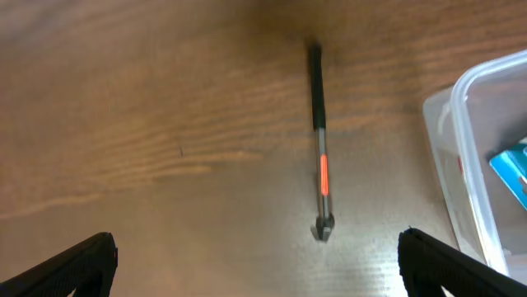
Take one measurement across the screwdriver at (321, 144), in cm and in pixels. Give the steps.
True size: about 19.8 cm
Opposite edges: (319, 45), (323, 241)
Apparent size = sqrt((323 - 319)^2 + (241 - 45)^2) = 196 px
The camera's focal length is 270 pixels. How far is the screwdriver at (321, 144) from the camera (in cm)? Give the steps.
Distance = focal length * true size / apparent size = 270 * 19.8 / 196 = 27.3 cm
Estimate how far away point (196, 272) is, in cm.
31.7
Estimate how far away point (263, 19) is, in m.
0.274
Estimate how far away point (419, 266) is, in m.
0.082
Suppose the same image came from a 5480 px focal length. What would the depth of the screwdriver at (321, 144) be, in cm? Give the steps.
Distance = focal length * true size / apparent size = 5480 * 19.8 / 196 = 553.6 cm
